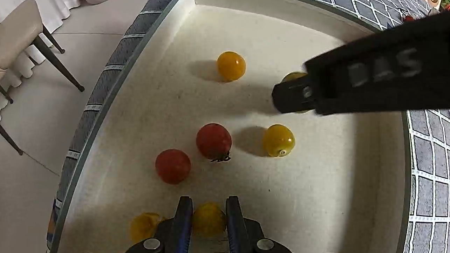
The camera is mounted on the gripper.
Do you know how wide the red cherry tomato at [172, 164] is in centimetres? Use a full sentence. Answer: Edge to edge, the red cherry tomato at [172, 164] spans 2.0 centimetres.
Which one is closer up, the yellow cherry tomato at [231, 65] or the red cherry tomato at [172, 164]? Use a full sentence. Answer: Of the two, the yellow cherry tomato at [231, 65] and the red cherry tomato at [172, 164], the one nearest the camera is the red cherry tomato.
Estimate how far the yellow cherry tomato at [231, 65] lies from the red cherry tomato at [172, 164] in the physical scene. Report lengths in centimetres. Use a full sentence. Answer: The distance separating the red cherry tomato at [172, 164] and the yellow cherry tomato at [231, 65] is roughly 8.1 centimetres.
